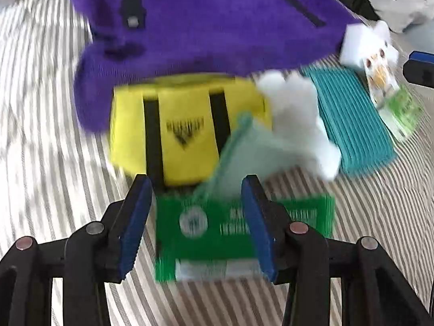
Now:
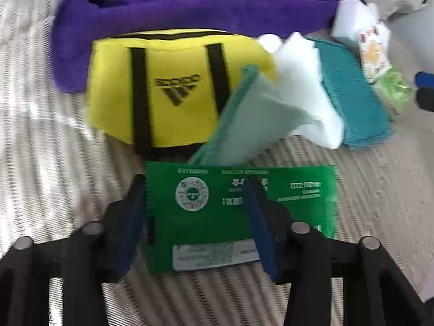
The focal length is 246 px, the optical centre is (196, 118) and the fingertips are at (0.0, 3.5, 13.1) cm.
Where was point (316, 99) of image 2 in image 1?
[312, 136]
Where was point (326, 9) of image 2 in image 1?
[333, 36]
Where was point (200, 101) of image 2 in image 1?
[204, 140]
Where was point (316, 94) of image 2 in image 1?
[313, 131]
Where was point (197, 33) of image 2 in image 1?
[201, 81]
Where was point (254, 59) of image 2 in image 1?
[251, 105]
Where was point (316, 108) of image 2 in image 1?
[312, 145]
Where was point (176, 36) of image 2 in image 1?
[184, 85]
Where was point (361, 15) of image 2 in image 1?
[367, 39]
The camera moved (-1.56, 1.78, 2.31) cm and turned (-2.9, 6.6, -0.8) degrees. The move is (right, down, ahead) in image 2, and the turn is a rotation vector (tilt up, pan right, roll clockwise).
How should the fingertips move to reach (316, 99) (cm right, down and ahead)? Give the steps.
Match in image 1: (312, 136)
Lens distortion: large, but it has little effect on this depth
Without the rotation = (312, 136) rotated by (2.9, -6.6, 0.8) degrees = (279, 124)
Disparity in x = 279 - 316 = -37 px
Pixels from centre = 279 - 196 = 83 px
Depth = (focal length * move right - pixels from centre * move ahead) / disparity = (246 * (-1.56) - 83 * 2.31) / (-37) = (-383.76 - 191.73) / (-37) = -575.49 / (-37) = 15.6 cm
Right of the camera ≈ 8.3 cm
Down from the camera ≈ -1.3 cm
Offset = (right, down, depth) - fingertips = (8.3, -1.3, 15.6) - (0.0, 3.5, 13.1) = (8.3, -4.8, 2.5) cm
Would closing now pinch that exact spot? no
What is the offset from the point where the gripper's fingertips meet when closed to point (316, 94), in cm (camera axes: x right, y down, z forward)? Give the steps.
Match in image 1: (313, 131)
Lens distortion: large, but it has little effect on this depth
Without the rotation = (313, 131) rotated by (2.9, -6.6, 0.8) degrees = (280, 120)
Disparity in x = 280 - 316 = -36 px
Pixels from centre = 280 - 196 = 84 px
Depth = (focal length * move right - pixels from centre * move ahead) / disparity = (246 * (-1.56) - 84 * 2.31) / (-36) = (-383.76 - 194.04) / (-36) = -577.8 / (-36) = 16.0 cm
Right of the camera ≈ 8.6 cm
Down from the camera ≈ -1.7 cm
Offset = (right, down, depth) - fingertips = (8.6, -1.7, 16.0) - (0.0, 3.5, 13.1) = (8.6, -5.2, 2.9) cm
Would closing now pinch that exact spot? no
